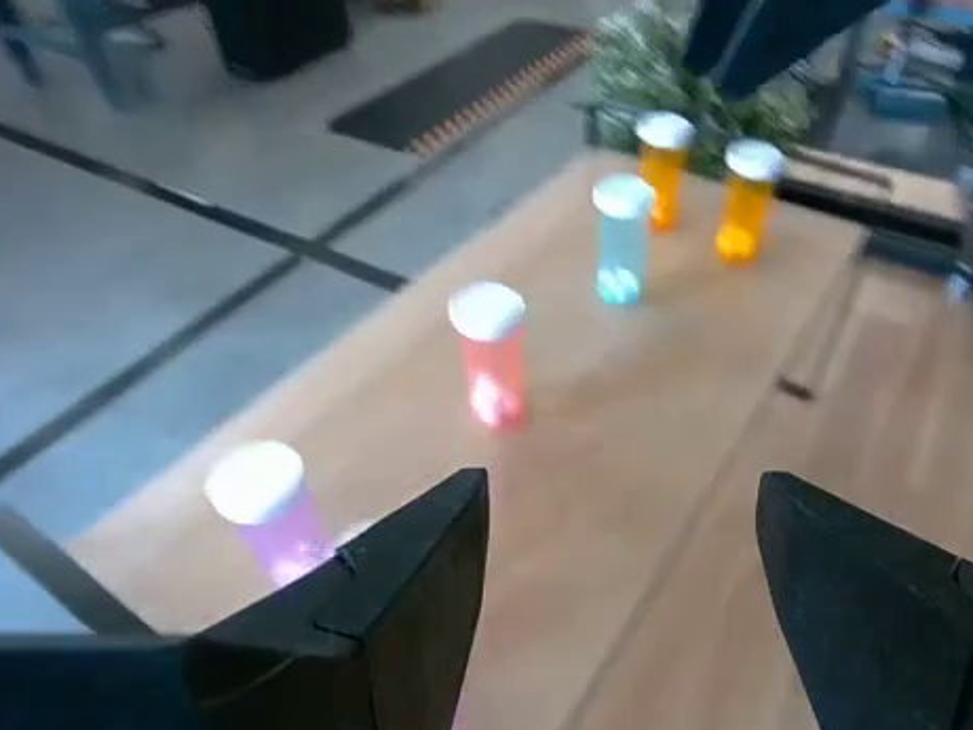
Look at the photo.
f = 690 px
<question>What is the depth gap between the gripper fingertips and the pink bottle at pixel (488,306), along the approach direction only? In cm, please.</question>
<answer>16.2</answer>
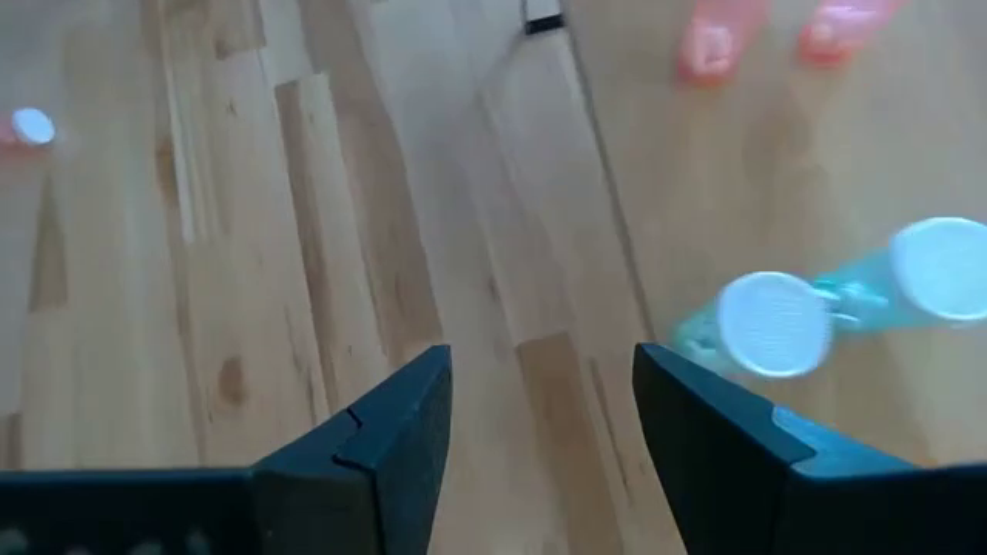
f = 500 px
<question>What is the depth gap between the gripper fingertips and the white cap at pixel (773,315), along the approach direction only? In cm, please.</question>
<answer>1.5</answer>
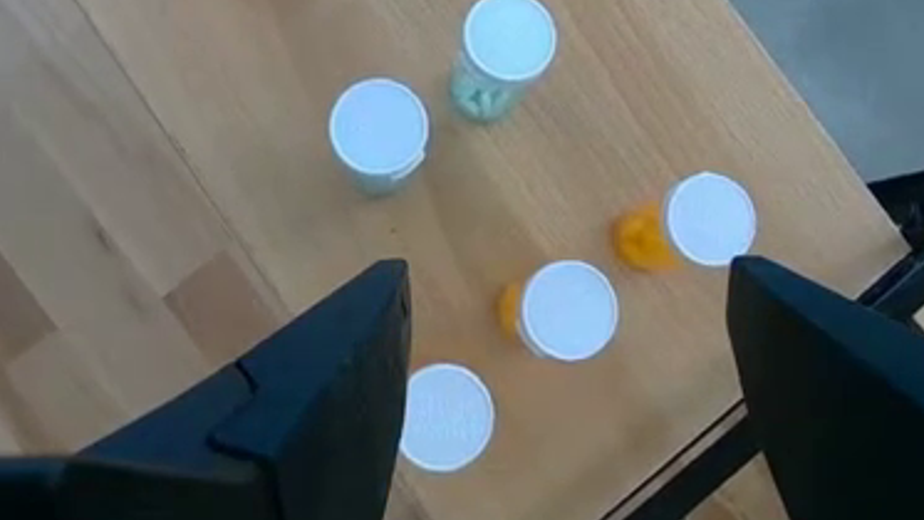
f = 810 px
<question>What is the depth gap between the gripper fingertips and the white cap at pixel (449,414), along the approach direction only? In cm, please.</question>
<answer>7.1</answer>
